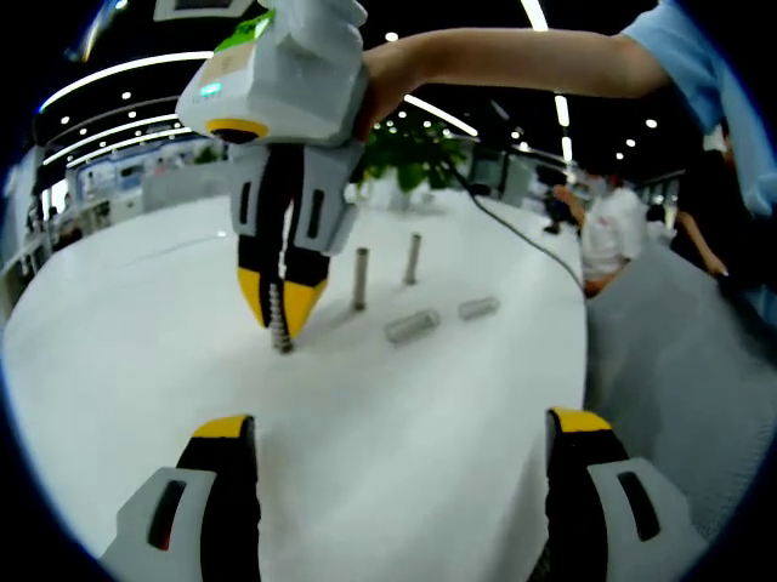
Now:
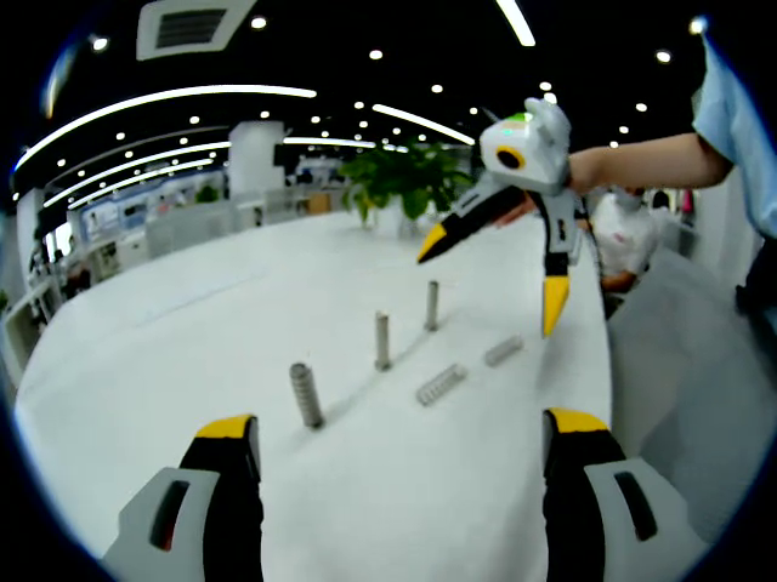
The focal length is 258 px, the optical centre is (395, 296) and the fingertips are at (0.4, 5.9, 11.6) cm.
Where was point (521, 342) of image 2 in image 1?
[497, 304]
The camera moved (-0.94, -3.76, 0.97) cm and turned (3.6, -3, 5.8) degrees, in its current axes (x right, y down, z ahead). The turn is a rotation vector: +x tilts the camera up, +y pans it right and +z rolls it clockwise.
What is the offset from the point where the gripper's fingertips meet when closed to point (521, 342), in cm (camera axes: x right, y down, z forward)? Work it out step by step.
Same point in image 1: (497, 304)
Lens distortion: too large to triangulate
Depth by eye ≈ 25.5 cm
Right of the camera ≈ 13.7 cm
Down from the camera ≈ 5.0 cm
From the fingertips = (right, down, depth) − fingertips = (13.7, 5.0, 25.5) − (0.4, 5.9, 11.6) = (13.3, -0.9, 13.9) cm
Is that point where the fingertips would close? no
